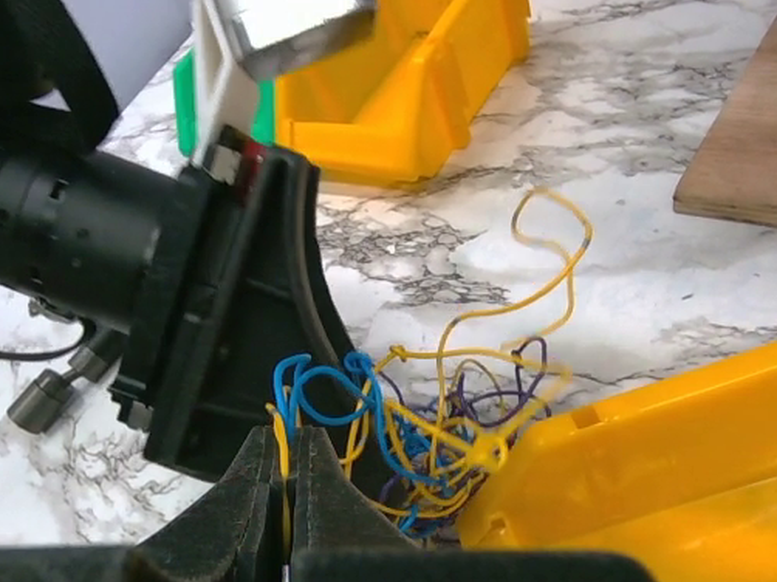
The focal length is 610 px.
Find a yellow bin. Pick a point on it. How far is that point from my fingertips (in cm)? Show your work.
Where the fingertips would meet: pixel (291, 443), depth ≈ 14.9 cm
Yellow bin: pixel (379, 112), depth ≈ 46.0 cm
Forward = object depth − fingertip depth = 46.0 − 14.9 = 31.1 cm
Right of the fingertips ≈ 5.4 cm
Down from the fingertips ≈ -21.0 cm
Total distance = √(forward² + right² + down²) = √(31.1² + 5.4² + (-21.0)²) = 37.9 cm
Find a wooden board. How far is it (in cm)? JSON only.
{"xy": [748, 172], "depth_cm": 28.4}
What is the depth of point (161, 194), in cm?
18.7
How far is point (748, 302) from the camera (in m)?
0.262
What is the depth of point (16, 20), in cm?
15.9
